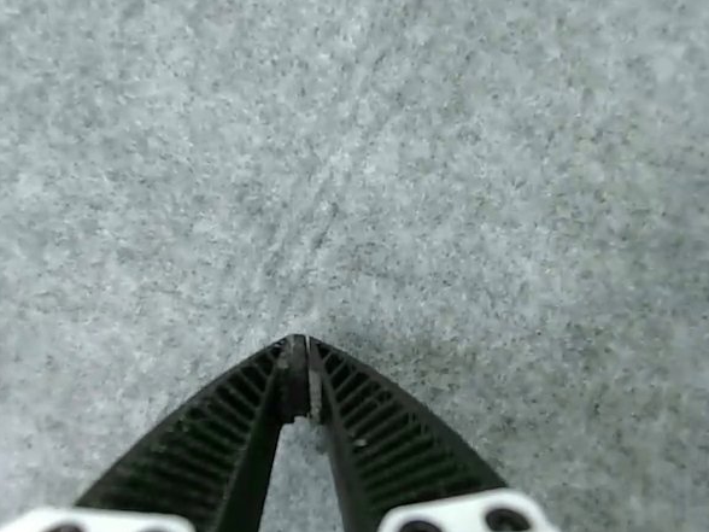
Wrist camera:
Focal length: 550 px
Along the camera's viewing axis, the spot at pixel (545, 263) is 130 millimeters out.
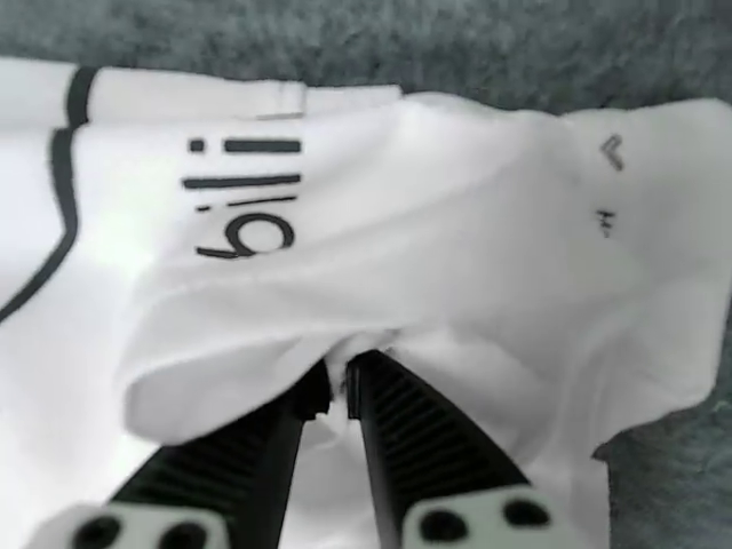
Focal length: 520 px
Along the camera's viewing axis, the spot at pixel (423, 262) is 129 millimeters out.
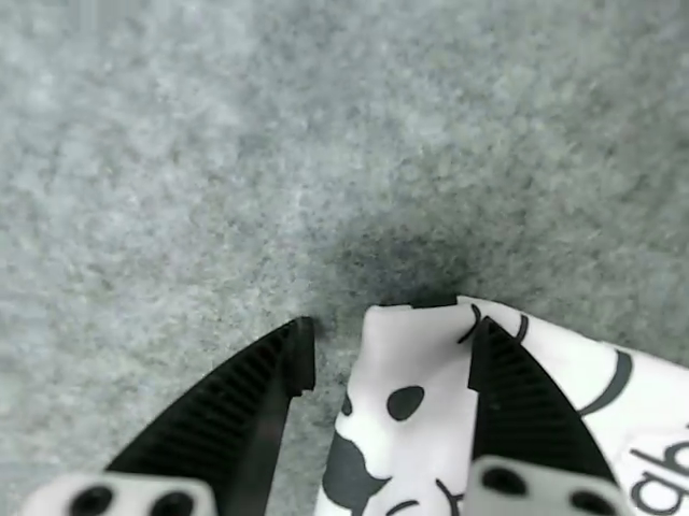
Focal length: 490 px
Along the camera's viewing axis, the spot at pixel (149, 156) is 103 millimeters out.
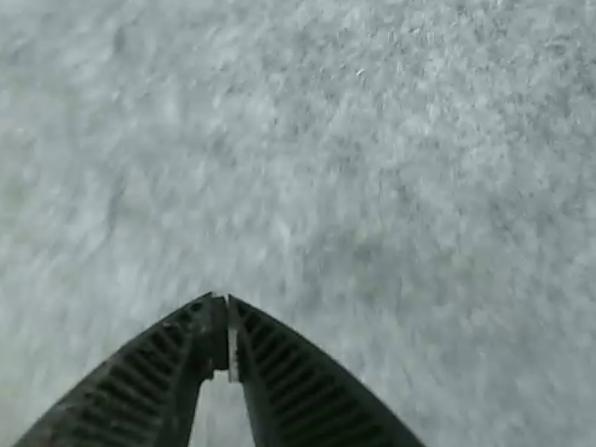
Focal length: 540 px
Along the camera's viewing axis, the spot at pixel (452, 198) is 186 millimeters out.
